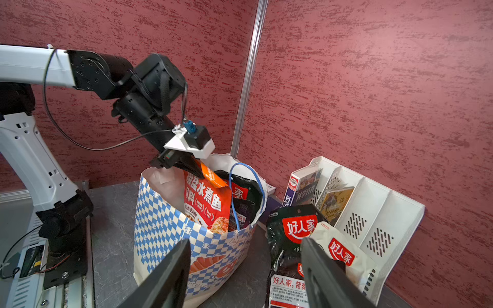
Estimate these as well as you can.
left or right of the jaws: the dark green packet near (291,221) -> right
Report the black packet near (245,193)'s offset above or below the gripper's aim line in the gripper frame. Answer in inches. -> 8.7 in down
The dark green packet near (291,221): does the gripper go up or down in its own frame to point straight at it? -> down
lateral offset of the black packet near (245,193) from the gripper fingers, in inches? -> 0.1 in right
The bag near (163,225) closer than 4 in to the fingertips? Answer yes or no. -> no
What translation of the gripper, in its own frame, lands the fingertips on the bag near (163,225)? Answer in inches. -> 5.8 in left, 6.5 in down, 6.4 in forward
